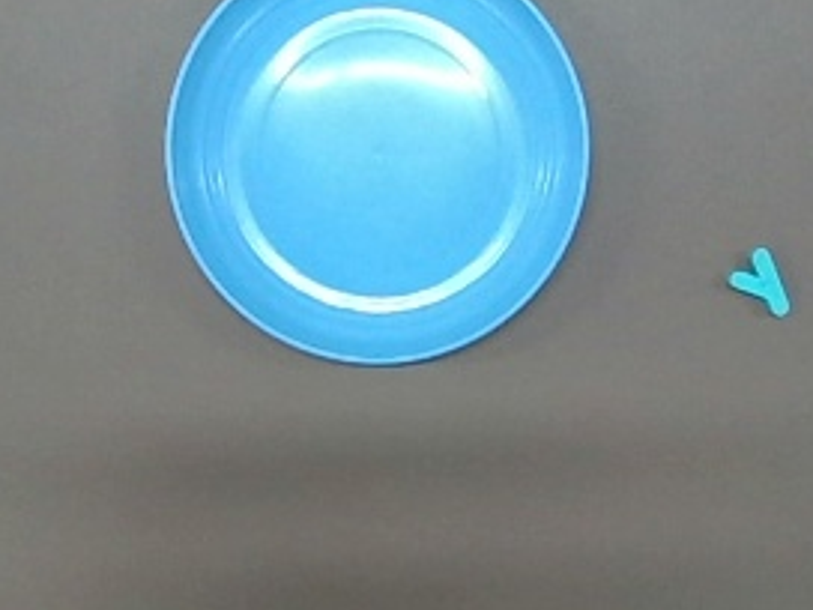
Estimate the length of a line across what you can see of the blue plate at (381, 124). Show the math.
Actual span: about 19.6 cm
Edge pixels: (168, 151), (587, 151)
Span in the image = 587 - 168 = 419 px
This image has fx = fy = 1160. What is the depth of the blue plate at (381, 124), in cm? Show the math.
Depth = focal length * actual span / span in the image = 1160 * 19.6 / 419 = 54.3 cm
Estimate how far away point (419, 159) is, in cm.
55.5
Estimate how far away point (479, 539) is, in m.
0.588
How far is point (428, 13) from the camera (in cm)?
54.3
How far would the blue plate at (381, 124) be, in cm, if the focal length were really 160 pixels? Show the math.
Depth = focal length * actual span / span in the image = 160 * 19.6 / 419 = 7.5 cm
